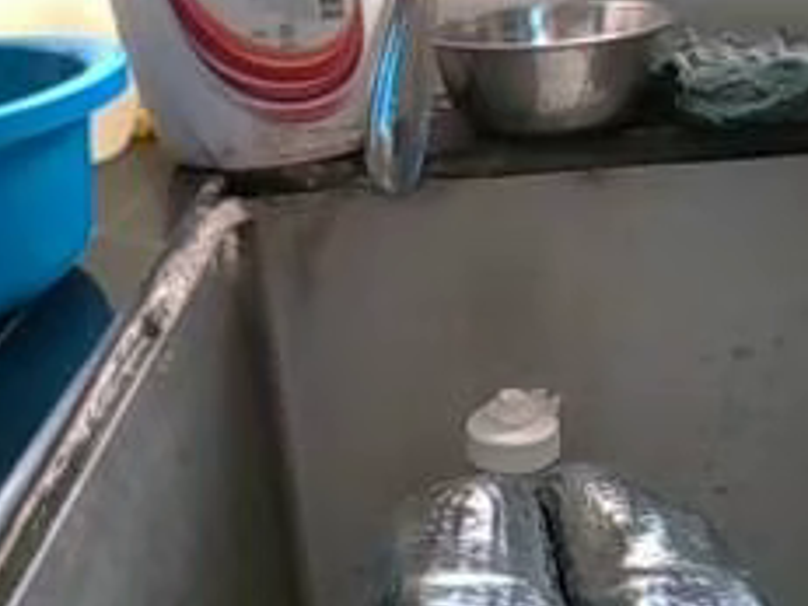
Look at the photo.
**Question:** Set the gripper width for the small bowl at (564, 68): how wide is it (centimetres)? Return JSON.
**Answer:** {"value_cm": 6.7}

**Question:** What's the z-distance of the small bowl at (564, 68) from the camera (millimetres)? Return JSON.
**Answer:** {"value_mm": 442}

